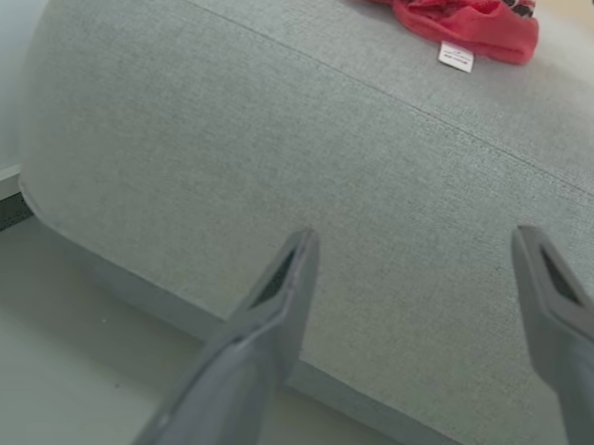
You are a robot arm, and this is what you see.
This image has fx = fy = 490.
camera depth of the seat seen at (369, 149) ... 312 mm.
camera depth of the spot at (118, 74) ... 361 mm.
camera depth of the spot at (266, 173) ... 336 mm.
